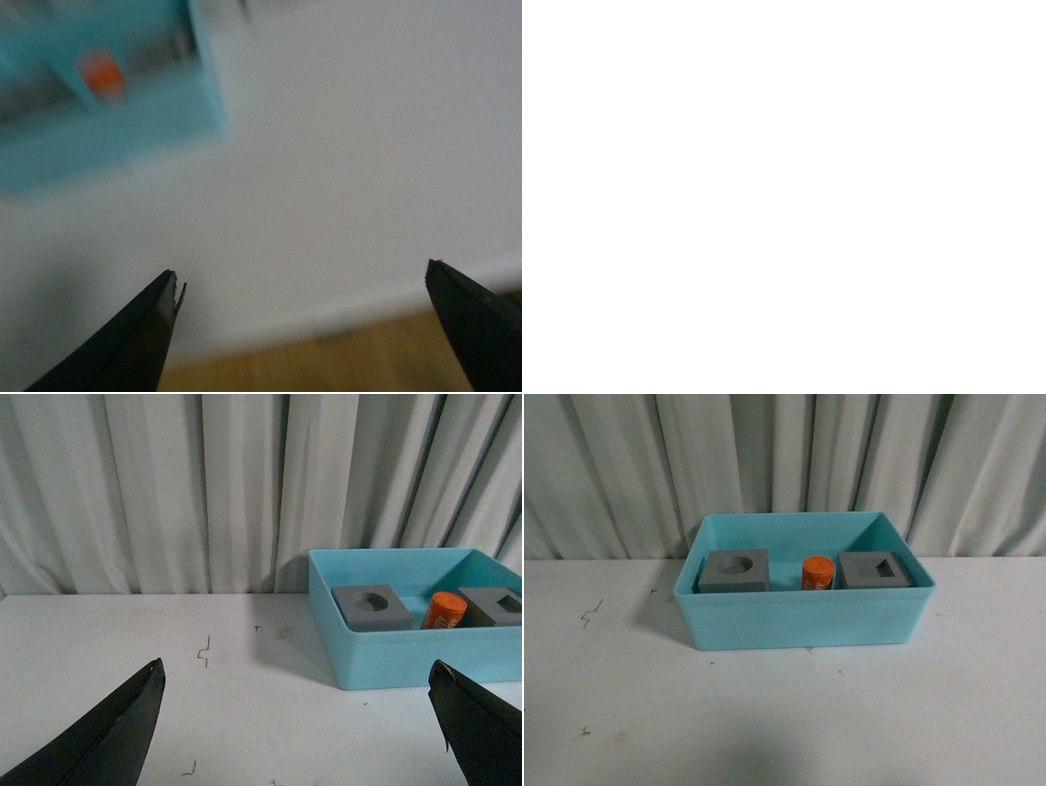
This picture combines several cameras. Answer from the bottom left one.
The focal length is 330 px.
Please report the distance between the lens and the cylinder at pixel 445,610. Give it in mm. 441 mm
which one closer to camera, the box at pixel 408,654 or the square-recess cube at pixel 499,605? the box
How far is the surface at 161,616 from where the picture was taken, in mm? 568 mm
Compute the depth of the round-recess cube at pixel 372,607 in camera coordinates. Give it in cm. 46.7 cm
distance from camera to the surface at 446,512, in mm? 556 mm
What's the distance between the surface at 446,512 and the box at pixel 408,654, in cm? 30.3 cm
